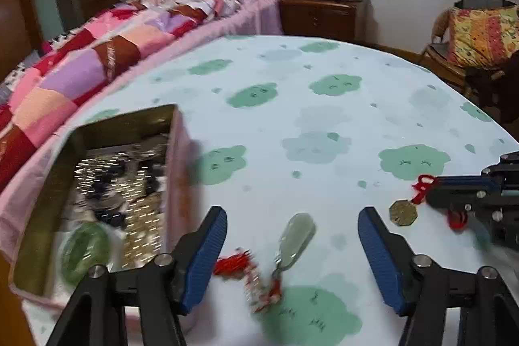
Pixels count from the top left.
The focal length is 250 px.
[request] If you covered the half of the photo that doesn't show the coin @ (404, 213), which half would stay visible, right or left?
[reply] right
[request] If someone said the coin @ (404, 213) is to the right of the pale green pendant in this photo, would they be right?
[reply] yes
